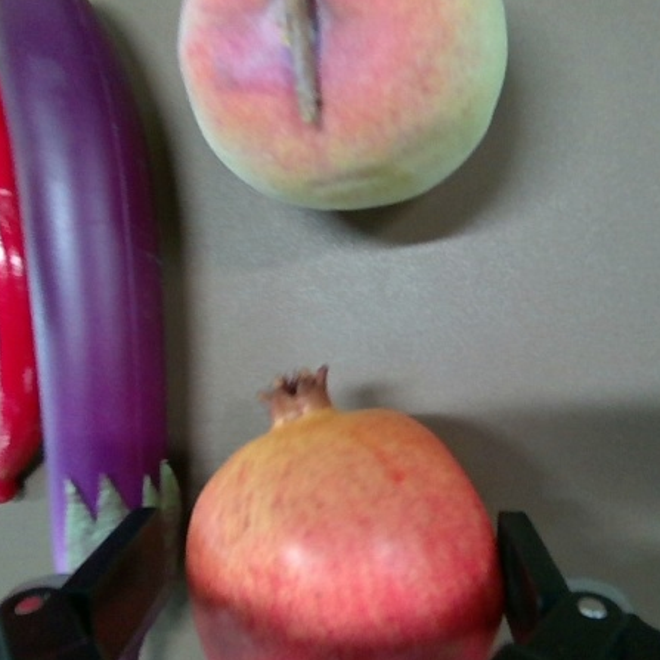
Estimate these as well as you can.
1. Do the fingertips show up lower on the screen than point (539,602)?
No.
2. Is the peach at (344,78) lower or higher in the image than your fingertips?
The peach at (344,78) is higher in the image.
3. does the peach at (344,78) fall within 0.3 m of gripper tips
yes
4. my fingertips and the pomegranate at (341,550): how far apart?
It measures 48 mm.
